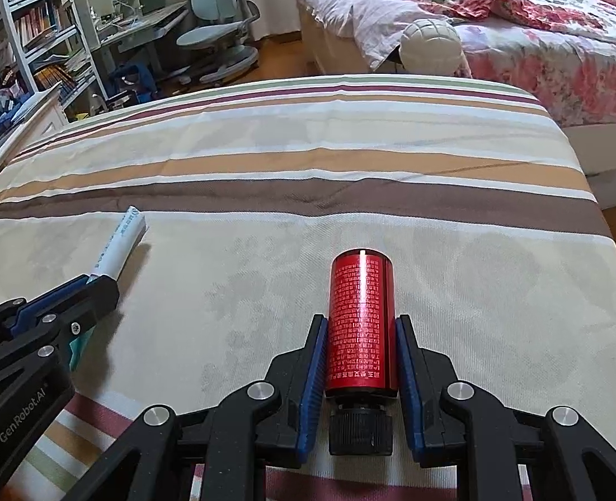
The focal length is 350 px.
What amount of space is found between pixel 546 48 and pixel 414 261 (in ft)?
1.889

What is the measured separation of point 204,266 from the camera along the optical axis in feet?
0.567

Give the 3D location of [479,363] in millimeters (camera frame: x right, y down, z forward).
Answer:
(64, 44, 116)

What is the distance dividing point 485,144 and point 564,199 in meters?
0.067

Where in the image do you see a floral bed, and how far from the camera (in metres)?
(530, 26), 0.438 metres

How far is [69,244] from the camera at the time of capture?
21.3cm

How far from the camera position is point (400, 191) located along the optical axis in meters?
0.182

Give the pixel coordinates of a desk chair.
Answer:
(216,31)

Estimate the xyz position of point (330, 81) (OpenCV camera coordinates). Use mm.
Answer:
(17, -158, 296)

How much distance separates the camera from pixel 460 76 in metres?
0.437

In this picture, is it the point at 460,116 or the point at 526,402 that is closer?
the point at 526,402

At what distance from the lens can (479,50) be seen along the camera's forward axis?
0.428 meters

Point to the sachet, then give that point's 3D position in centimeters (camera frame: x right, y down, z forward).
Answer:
(124, 238), at (-10.0, -0.6, 16.8)

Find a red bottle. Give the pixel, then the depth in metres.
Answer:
(362, 322), 0.107 metres

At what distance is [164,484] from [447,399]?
0.066 meters

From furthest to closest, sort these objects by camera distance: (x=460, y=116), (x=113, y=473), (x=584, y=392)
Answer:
(x=460, y=116), (x=584, y=392), (x=113, y=473)

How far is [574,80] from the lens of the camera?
18.07 inches

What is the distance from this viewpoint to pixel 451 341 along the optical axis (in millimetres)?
124

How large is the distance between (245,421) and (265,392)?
0.43 inches

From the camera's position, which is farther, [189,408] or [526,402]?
[189,408]

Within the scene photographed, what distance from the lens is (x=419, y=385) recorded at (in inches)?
3.10
